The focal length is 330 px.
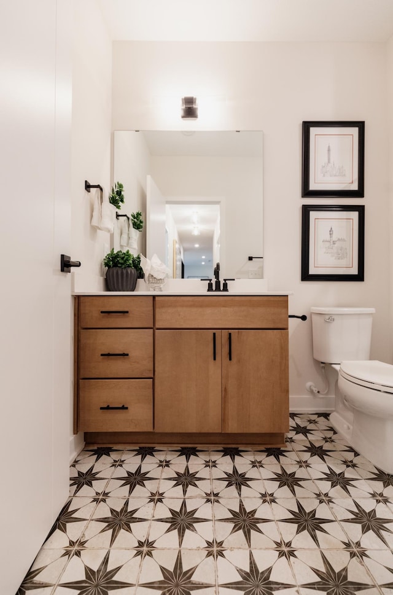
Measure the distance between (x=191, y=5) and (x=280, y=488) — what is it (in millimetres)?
2733

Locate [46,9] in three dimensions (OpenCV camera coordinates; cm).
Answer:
(-49, -94, 108)

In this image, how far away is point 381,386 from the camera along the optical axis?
57.4 inches

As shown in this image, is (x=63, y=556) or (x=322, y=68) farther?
(x=322, y=68)

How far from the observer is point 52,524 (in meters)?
1.15

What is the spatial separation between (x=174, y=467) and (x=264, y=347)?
0.75 metres

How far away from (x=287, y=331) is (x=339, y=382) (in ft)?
1.29

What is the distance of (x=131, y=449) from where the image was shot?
1.80 meters

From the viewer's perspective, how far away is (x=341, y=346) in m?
2.13

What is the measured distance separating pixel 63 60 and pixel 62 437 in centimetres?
141

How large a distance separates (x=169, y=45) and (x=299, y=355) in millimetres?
2399

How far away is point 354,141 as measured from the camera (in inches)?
92.9

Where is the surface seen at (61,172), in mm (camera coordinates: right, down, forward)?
(-496, -456, 1212)

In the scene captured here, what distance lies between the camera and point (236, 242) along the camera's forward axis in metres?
2.35

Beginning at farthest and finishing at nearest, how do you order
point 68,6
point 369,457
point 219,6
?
point 219,6 → point 369,457 → point 68,6

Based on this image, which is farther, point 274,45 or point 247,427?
point 274,45

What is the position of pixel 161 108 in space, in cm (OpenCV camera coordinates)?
(-25, -135, 236)

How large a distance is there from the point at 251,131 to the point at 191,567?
2.43 m

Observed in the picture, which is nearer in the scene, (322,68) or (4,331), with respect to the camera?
(4,331)

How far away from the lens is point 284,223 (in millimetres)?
2381

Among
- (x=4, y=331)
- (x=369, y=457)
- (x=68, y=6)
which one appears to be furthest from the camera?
(x=369, y=457)

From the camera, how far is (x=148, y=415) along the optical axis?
1.75m

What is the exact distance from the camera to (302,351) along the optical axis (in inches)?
93.6
